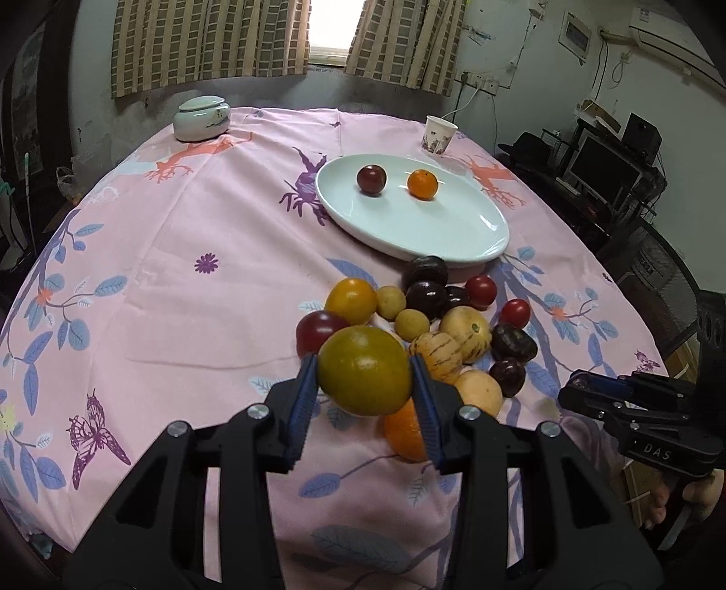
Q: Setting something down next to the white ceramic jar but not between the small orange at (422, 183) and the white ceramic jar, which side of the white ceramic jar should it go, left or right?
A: left
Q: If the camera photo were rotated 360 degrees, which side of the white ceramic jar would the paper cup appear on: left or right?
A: right
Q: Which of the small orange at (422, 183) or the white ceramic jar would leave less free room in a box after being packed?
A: the white ceramic jar
